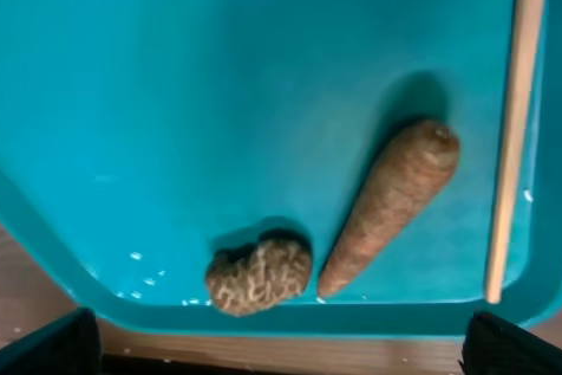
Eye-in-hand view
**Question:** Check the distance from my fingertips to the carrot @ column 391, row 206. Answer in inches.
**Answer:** 2.8 in in a straight line.

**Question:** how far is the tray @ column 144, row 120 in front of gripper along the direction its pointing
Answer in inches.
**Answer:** Estimated 4.1 in.

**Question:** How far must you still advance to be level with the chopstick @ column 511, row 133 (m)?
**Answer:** 0.068 m along the approach axis.

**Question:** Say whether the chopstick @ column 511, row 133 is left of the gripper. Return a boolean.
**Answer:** false

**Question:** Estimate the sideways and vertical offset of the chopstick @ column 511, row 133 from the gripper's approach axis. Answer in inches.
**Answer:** It's 3.4 in to the right and 1.2 in up in the gripper's frame.

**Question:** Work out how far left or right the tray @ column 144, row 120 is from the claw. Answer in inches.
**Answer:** Best guess: 2.6 in to the left.

